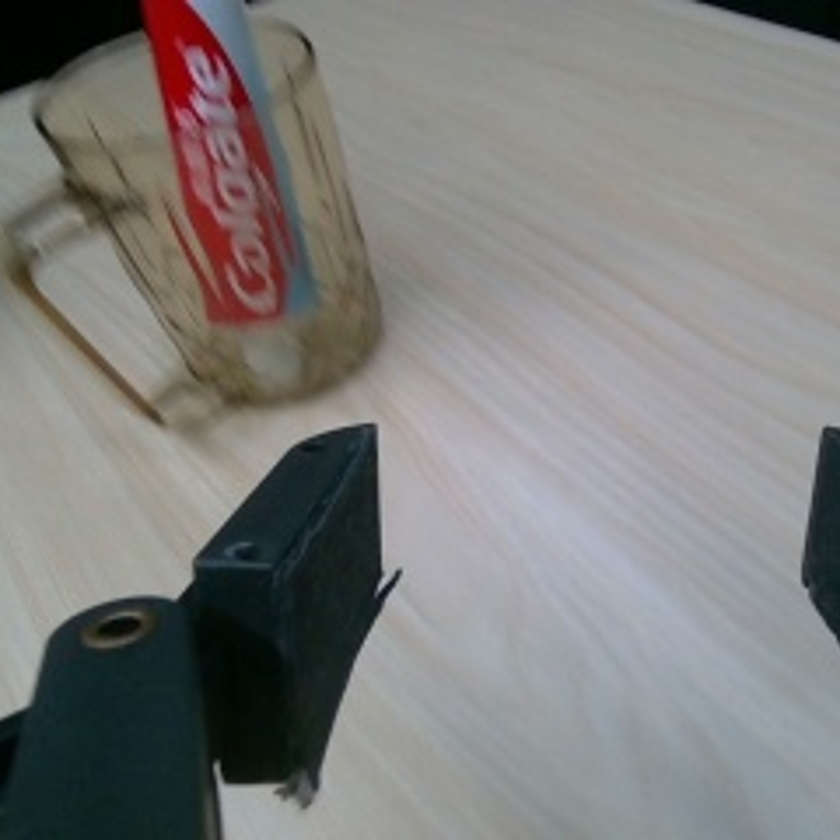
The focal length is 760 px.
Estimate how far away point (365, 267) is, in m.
0.26
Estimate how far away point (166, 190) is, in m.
0.20
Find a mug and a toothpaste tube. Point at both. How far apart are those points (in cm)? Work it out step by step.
Mug: pixel (257, 358), depth: about 24.8 cm
Toothpaste tube: pixel (257, 278), depth: about 22.6 cm
Offset in the image plane: about 2.3 cm
Depth offset = 24.8 - 22.6 = 2.2 cm
Distance = sqrt(offset in the image plane^2 + depth offset^2) = sqrt(2.3^2 + 2.2^2) = 3.2 cm
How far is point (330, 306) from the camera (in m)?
0.25
